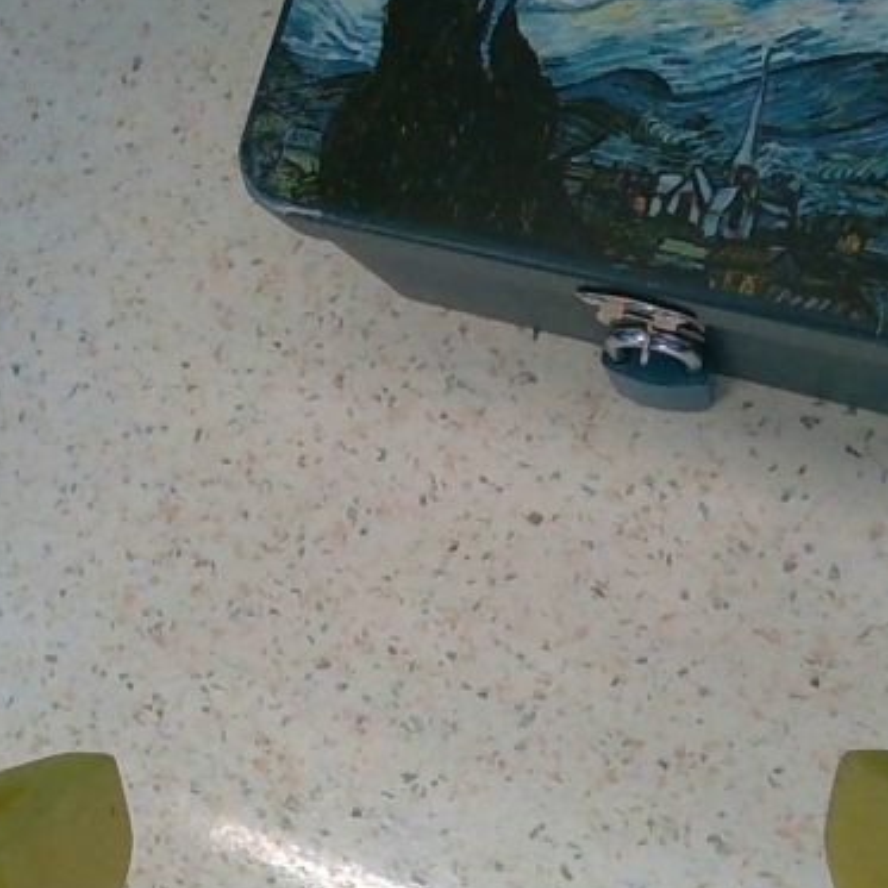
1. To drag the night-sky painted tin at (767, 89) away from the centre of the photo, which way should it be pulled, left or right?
right
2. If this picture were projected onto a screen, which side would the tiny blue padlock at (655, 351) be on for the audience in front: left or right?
right
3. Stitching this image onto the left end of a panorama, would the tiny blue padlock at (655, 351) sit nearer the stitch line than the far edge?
yes
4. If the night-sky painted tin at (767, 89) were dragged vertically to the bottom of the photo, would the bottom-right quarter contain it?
yes
